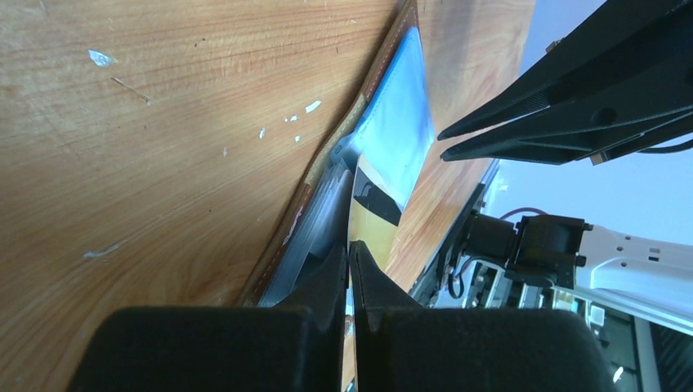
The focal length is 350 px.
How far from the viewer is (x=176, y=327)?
0.107 feet

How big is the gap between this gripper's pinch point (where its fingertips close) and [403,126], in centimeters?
7.1

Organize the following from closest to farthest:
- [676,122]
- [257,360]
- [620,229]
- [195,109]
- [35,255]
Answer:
1. [257,360]
2. [35,255]
3. [195,109]
4. [676,122]
5. [620,229]

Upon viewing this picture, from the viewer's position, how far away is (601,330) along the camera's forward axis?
155.26 inches

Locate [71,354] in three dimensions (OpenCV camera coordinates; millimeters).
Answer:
(-62, 34, 76)

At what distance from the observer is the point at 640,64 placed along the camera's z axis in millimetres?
159

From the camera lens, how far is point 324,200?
0.14 metres

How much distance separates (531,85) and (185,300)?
7.12 inches

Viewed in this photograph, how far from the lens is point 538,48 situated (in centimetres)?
61.5

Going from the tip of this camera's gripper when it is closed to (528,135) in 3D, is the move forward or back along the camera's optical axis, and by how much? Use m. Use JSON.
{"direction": "forward", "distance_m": 0.030}

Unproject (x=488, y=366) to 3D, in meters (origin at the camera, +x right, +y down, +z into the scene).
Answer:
(0.012, 0.015, 0.031)

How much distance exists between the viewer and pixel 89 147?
0.07 metres

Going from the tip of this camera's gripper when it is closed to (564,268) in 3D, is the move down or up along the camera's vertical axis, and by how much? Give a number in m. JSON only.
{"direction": "down", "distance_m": 0.061}

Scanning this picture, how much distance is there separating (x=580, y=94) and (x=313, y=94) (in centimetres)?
14.1

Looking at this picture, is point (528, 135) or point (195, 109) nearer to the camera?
point (195, 109)

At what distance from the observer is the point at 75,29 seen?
0.200 feet

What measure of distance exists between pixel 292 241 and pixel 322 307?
0.186 ft

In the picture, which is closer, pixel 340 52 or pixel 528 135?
pixel 340 52

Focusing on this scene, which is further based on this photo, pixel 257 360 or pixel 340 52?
pixel 340 52

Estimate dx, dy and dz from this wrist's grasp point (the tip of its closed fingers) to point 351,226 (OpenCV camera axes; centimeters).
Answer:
(0.0, -0.7, 0.4)

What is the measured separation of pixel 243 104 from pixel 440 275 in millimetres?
377

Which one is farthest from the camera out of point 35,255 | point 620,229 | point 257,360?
point 620,229

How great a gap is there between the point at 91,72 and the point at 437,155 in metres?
0.26

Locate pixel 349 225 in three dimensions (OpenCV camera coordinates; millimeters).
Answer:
(-1, 11, 152)

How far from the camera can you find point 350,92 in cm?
14.6

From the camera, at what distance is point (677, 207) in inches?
24.37
